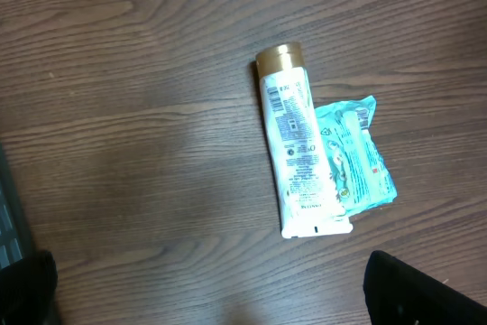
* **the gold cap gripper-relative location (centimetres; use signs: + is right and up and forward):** [7.6, 3.8, 23.9]
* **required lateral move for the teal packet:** right
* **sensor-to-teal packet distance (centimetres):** 31.8
